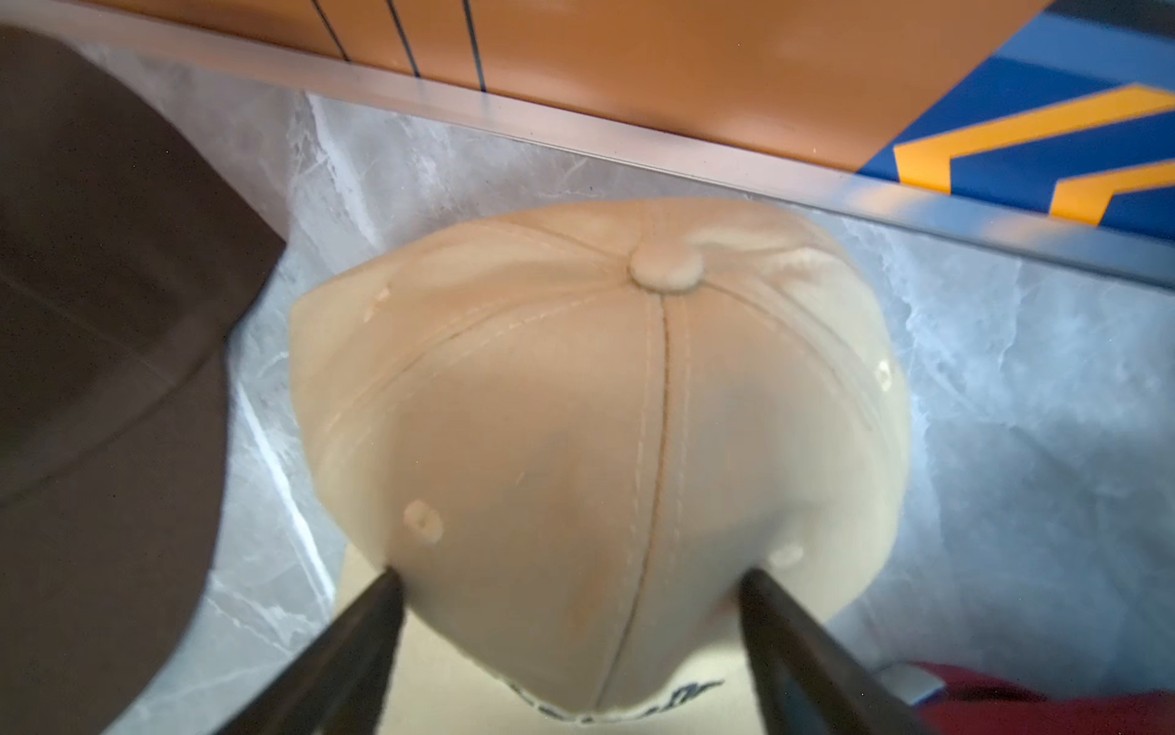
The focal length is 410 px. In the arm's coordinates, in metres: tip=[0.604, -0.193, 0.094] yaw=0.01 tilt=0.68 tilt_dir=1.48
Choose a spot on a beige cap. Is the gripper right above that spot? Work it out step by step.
Beige cap: at (601, 402)
Spot straight below the gripper: (576, 592)
Offset right in the image: about 0.004 m
Offset up in the image: about 0.039 m
Image right, in the arm's axes = (cos(yaw), sin(yaw)) = (cos(0.01), sin(0.01)) = (1.000, 0.010)
Image up, in the arm's axes = (-sin(yaw), cos(yaw)) = (-0.010, 1.000)
Move = offset right * image right + offset up * image up = 0.004 * (1.000, 0.010) + 0.039 * (-0.010, 1.000) = (0.004, 0.039) m
Goal = tip + move = (0.604, -0.193) + (0.004, 0.039) = (0.608, -0.154) m
Length of the move = sqrt(0.004^2 + 0.039^2) = 0.039 m
Lined up (within 0.02 m)? 0.039 >= 0.02, so no
